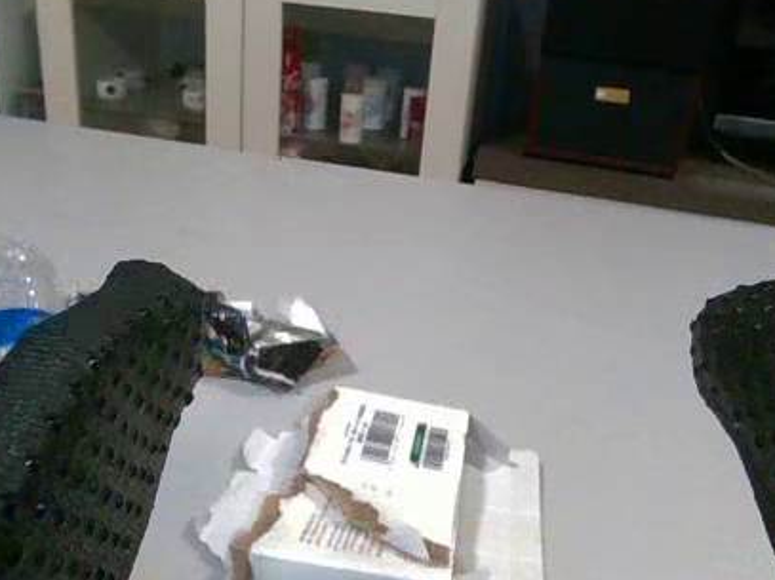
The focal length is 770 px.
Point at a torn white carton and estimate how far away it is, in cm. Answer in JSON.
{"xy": [385, 514], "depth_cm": 25.2}
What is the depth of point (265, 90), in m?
1.15
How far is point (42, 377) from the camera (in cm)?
6.8
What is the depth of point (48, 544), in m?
0.06
